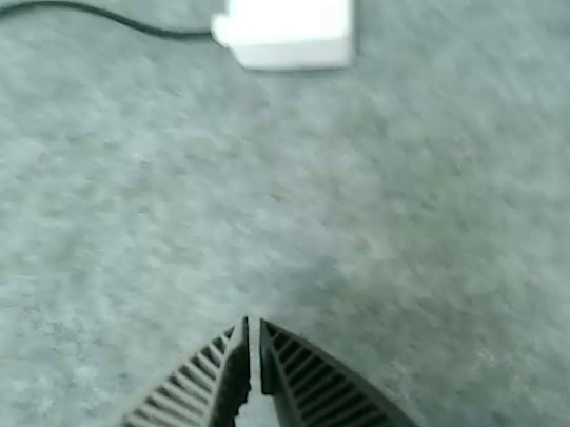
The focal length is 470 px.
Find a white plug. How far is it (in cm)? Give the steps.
Location: (269, 34)
Opposite edges: (213, 35), (353, 35)
Size in pixels = 353 - 213 = 140 px
Actual size ≈ 6.0 cm
Depth = focal length × actual size / size in pixels = 470 × 6.0 / 140 = 20.1 cm
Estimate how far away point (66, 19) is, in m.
0.226
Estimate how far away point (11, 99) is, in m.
0.215
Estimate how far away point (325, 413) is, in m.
0.092
